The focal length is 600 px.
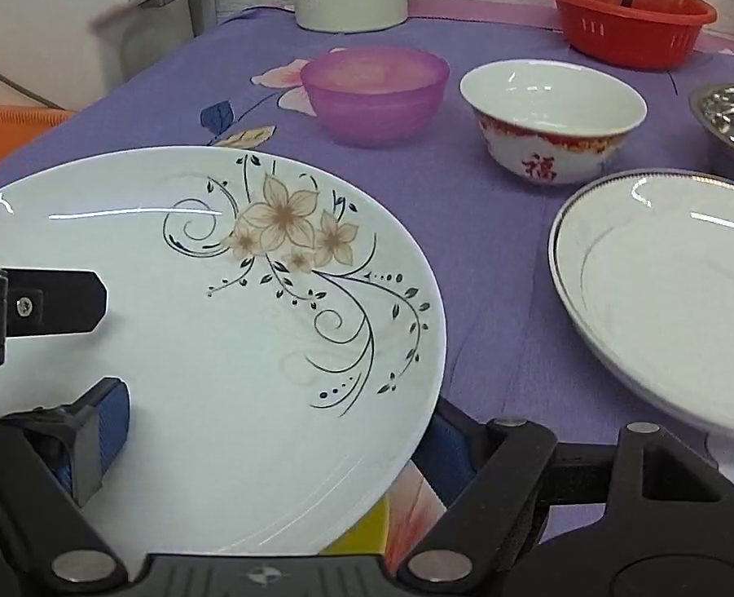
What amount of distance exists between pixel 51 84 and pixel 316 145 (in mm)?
465

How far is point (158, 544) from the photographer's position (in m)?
0.123

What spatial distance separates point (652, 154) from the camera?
1.268ft

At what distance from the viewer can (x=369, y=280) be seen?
16.0 cm

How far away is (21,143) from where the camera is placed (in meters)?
0.696

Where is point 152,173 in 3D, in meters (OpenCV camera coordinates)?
(-0.070, -0.041, 0.188)

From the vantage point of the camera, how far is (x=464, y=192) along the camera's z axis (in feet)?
1.152

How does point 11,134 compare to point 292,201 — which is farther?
point 11,134

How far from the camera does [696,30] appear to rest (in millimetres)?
487

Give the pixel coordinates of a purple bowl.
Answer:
[372, 94]

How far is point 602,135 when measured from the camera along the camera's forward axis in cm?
29.6

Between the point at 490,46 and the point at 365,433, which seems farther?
the point at 490,46

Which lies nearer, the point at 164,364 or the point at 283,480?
the point at 283,480

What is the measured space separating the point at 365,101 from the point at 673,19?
1.063ft

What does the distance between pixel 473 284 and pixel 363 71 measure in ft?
0.709

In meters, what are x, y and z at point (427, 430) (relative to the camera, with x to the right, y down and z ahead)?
(0.012, 0.026, 0.119)

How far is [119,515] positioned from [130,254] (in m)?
0.088

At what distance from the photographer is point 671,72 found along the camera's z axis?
0.514m
